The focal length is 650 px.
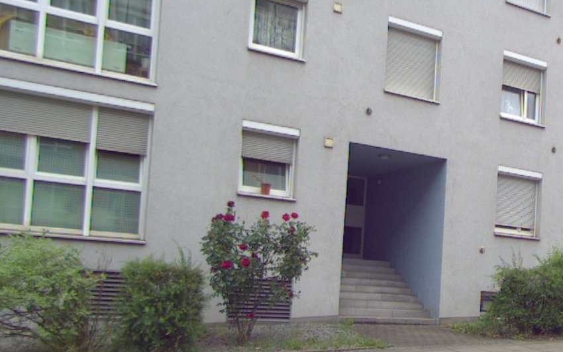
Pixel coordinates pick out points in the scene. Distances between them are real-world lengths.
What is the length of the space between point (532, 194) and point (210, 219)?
860 cm

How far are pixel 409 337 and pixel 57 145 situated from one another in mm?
6929

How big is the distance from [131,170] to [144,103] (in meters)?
1.19

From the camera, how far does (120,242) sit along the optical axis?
39.9 feet

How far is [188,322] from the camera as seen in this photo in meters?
9.89

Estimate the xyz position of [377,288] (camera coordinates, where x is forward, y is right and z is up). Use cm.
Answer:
(1488, 223, -249)

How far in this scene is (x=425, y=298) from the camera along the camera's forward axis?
1467 centimetres

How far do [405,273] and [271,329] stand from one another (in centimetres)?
499

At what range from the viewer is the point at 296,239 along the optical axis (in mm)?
11020

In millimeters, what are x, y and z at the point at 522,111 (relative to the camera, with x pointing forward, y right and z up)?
(15937, 6071, 1618)

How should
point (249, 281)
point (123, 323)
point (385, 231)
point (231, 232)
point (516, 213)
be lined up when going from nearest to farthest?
1. point (123, 323)
2. point (231, 232)
3. point (249, 281)
4. point (516, 213)
5. point (385, 231)

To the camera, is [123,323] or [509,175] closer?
[123,323]

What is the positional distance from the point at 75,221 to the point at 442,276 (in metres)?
7.58

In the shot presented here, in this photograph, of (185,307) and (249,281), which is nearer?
(185,307)

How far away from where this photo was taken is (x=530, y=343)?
10.7 meters

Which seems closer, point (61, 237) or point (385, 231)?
point (61, 237)

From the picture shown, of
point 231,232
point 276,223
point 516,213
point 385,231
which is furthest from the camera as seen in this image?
point 385,231

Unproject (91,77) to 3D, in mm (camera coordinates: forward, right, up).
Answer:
(12266, -3163, 1567)

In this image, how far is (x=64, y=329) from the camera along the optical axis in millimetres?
9394

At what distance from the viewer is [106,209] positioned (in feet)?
40.6

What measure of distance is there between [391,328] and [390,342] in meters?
1.84

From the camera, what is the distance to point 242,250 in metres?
12.9

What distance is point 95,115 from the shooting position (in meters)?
12.4
